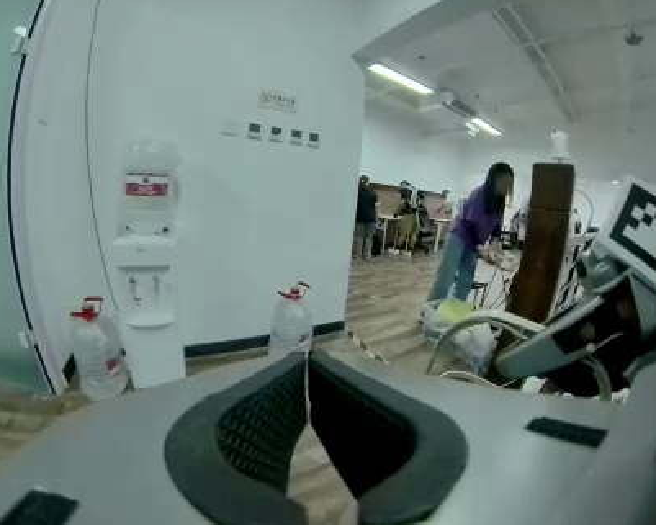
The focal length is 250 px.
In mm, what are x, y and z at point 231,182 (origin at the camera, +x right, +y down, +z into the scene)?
(-533, -441, 1256)

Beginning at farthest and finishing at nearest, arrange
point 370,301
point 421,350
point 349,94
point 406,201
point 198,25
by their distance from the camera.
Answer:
point 406,201 → point 370,301 → point 421,350 → point 349,94 → point 198,25

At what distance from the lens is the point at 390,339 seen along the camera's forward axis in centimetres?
192.7

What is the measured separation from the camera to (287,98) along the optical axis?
1.264m

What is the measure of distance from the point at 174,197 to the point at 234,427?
4.056 ft

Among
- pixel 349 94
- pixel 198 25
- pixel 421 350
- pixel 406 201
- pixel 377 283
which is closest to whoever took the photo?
pixel 198 25

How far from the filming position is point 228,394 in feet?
0.241

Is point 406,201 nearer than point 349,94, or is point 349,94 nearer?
point 349,94

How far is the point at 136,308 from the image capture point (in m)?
0.963

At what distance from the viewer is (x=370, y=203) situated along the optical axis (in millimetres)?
3960

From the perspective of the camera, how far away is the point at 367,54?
54.17 inches

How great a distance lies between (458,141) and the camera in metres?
4.854

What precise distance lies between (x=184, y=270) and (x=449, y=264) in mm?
2108

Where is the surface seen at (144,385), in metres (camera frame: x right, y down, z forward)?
(-0.940, 0.668, 1.042)

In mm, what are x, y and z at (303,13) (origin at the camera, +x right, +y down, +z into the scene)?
(-128, -1579, 1124)

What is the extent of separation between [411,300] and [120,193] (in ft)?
8.942

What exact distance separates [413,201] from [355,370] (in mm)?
4831

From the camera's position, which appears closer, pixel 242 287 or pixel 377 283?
pixel 242 287

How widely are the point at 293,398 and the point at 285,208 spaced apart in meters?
1.438

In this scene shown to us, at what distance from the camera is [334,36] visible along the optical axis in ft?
4.178

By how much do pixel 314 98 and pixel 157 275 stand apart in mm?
1348

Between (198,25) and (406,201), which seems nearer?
(198,25)

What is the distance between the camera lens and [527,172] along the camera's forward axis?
4.171 m
